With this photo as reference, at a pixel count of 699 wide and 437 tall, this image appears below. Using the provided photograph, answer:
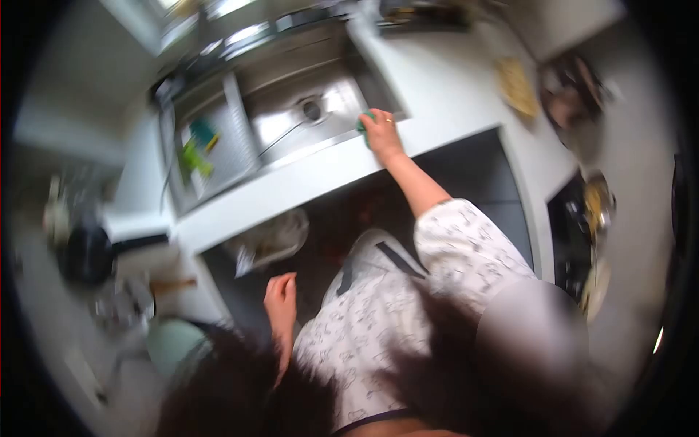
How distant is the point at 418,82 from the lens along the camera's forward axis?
20.57 inches

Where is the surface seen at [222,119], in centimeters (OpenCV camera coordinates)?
(-39.0, -26.8, 58.3)

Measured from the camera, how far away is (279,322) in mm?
382

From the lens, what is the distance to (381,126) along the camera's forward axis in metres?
0.465

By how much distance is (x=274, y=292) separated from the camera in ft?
1.406

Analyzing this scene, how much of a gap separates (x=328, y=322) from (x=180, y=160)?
2.069ft

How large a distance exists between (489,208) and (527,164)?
15.94 inches

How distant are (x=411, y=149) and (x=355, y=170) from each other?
162 mm

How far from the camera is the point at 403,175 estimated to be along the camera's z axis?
422 mm

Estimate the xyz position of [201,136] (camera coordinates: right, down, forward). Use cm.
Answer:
(-45.5, -21.6, 57.0)

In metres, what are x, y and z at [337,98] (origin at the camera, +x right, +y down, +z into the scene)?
(-0.032, -0.369, 0.712)

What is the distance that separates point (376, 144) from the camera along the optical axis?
477mm

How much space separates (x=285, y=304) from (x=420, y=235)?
296 millimetres

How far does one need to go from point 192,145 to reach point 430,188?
2.224 feet

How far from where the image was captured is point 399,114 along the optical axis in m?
0.544

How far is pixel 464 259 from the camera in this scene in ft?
0.712

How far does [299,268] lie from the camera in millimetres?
1203
